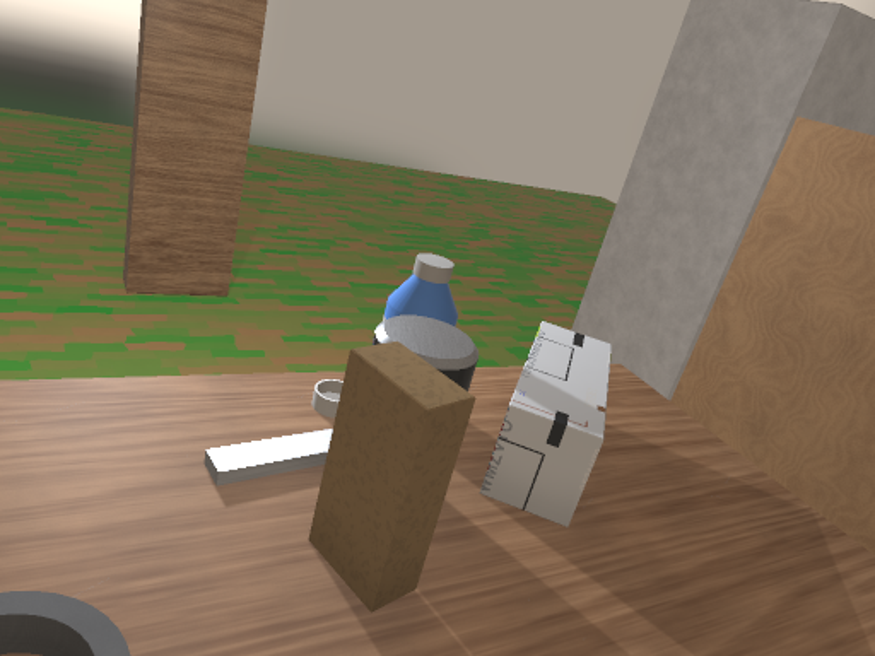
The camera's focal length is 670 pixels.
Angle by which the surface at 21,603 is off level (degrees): 0 deg
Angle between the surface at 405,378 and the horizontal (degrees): 1 deg
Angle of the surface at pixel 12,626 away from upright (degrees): 0 deg
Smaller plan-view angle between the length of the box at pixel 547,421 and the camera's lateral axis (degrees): 74 deg
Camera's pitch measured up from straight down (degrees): 67 deg
